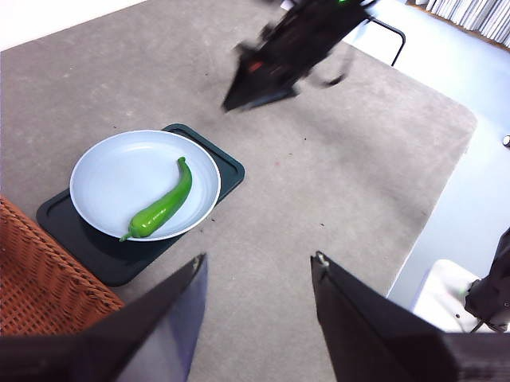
the on-screen vertical direction for getting the glossy green pepper to the wicker basket at pixel (50, 296) is down
To reach the wicker basket at pixel (50, 296), the glossy green pepper would have to move horizontally in the image, toward the left.
Direction to move the gripper sideways, away from the dark tray at pixel (115, 262): right.
